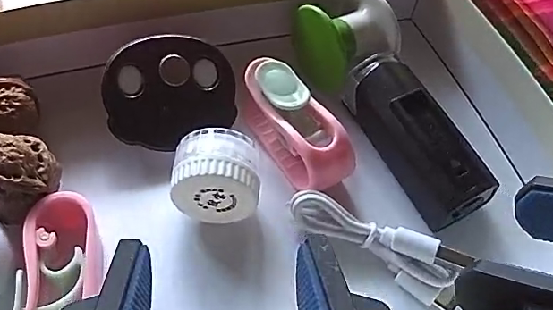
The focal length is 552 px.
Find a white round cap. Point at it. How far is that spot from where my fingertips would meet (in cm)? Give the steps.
Where the fingertips would meet: pixel (219, 257), depth ~ 13.1 cm
White round cap: pixel (215, 173), depth ~ 15.3 cm
Forward = object depth - fingertip depth = 15.3 - 13.1 = 2.2 cm
Right of the fingertips ~ -0.1 cm
Down from the fingertips ~ -1.8 cm
Straight-line distance = sqrt(forward**2 + right**2 + down**2) = sqrt(2.2**2 + (-0.1)**2 + (-1.8)**2) = 2.8 cm
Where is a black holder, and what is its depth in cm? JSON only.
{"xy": [421, 147], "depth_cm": 17.5}
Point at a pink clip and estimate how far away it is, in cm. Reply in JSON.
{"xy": [296, 118], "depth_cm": 18.2}
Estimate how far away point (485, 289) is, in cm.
11.2
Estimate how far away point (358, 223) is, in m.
0.166
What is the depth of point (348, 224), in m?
0.166
